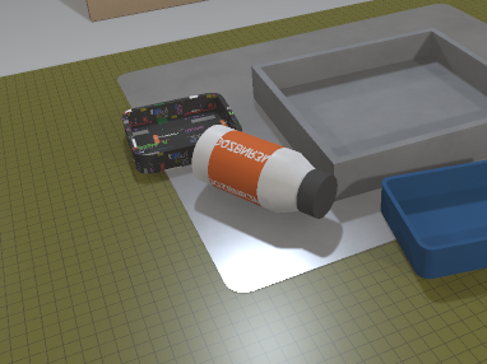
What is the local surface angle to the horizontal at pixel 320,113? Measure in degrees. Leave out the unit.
0

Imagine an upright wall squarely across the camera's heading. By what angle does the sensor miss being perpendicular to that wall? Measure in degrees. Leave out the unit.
54

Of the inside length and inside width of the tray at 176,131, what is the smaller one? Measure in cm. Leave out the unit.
7

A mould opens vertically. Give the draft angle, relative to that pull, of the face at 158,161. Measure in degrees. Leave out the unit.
1

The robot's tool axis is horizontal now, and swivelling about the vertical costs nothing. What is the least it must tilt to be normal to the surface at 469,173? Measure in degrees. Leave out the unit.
0

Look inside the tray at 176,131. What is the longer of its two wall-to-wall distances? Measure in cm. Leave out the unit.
8

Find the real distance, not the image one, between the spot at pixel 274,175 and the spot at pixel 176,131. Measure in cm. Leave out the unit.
14

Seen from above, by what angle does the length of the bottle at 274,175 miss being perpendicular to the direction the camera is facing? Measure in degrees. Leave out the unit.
38

